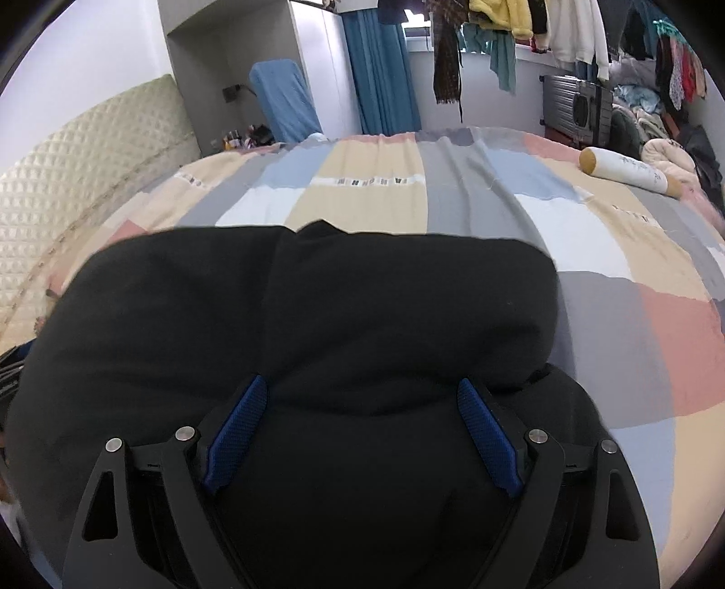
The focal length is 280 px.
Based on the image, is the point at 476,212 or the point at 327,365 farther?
the point at 476,212

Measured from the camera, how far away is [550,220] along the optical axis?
0.992 ft

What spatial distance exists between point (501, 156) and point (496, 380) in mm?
550

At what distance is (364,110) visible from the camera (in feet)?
5.32

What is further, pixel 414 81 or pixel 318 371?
pixel 414 81

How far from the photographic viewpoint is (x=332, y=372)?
10.7 centimetres

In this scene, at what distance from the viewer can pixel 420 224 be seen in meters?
0.35

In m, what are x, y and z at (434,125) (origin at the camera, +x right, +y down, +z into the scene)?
(0.549, -1.287, 1.688)

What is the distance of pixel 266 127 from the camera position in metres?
1.05

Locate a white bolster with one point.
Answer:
(630, 172)

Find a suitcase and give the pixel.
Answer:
(580, 108)

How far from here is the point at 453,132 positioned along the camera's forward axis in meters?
0.59

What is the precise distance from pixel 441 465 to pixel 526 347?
0.06m

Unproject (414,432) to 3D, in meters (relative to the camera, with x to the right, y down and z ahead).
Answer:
(0.021, 0.049, 0.096)

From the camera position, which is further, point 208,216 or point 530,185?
point 208,216

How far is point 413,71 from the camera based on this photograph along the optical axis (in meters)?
1.41

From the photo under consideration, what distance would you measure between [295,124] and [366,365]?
1149mm

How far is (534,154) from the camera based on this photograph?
482 millimetres

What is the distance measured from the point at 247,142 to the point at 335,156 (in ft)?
2.60
